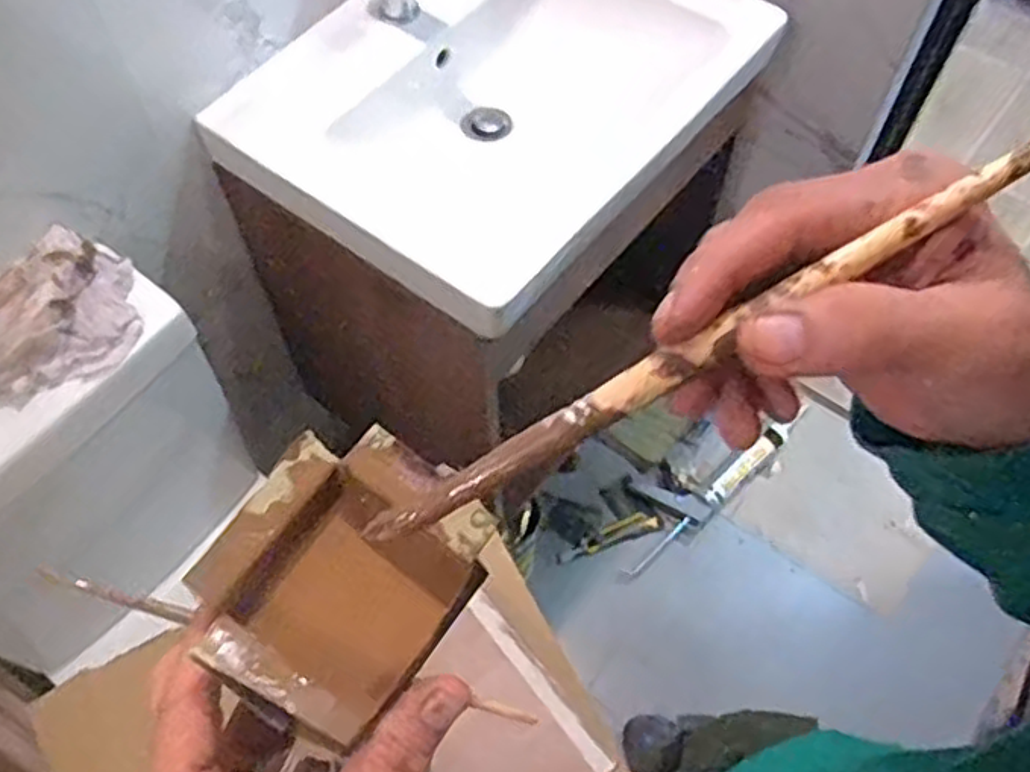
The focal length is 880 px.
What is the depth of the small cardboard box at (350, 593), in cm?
28.5
